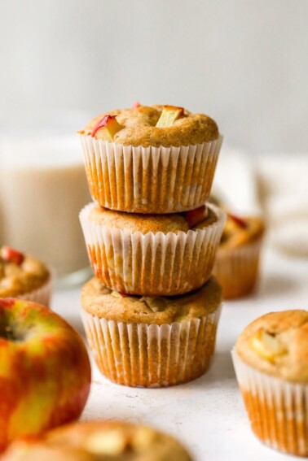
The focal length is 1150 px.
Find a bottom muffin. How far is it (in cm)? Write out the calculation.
Location: (151, 334)
Edges: (85, 329), (215, 336)
Size in the image = sqrt((215 - 85)^2 + (336 - 329)^2) = 130 px
Physical size ≈ 6.5 cm
Depth = focal length * physical size / size in the image = 1150 * 6.5 / 130 = 57.5 cm
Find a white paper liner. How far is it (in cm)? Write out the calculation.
Location: (151, 257)
Edges: (90, 255), (213, 258)
Size in the image = sqrt((213 - 90)^2 + (258 - 255)^2) = 123 px
Physical size ≈ 6.1 cm
Depth = focal length * physical size / size in the image = 1150 * 6.1 / 123 = 57.0 cm
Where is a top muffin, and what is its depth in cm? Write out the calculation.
Location: (153, 127)
Edges: (85, 127), (217, 127)
Size in the image = 217 - 85 = 132 px
Physical size ≈ 6.4 cm
Depth = focal length * physical size / size in the image = 1150 * 6.4 / 132 = 55.8 cm
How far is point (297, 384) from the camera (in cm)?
48.9
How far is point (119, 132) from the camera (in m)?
0.55
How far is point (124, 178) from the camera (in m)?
0.56
